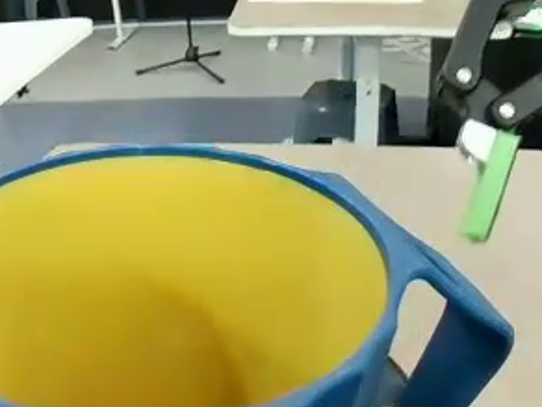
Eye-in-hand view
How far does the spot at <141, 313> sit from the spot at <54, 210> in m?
0.03 m
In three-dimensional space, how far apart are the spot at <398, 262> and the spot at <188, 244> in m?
0.05 m
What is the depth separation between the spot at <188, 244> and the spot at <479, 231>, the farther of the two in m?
0.10 m
